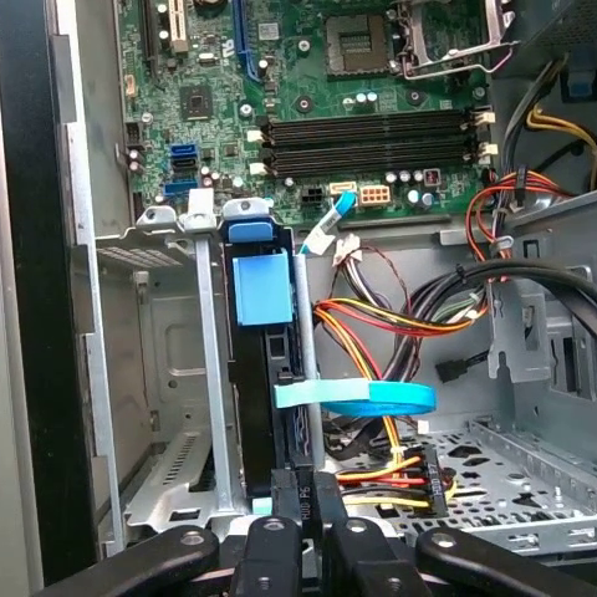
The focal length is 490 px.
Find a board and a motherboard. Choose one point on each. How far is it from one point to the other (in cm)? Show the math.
Board: at (279, 25), depth ≈ 33.1 cm
Motherboard: at (281, 102), depth ≈ 33.0 cm
Gap across the image ≈ 5.3 cm
Depth gap = 33.1 − 33.0 = 0.1 cm
Total distance = √(gap across the image² + depth gap²) = √(5.3² + 0.1²) = 5.3 cm
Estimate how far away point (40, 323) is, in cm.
17.0
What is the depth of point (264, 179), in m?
0.33
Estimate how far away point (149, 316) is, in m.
0.34
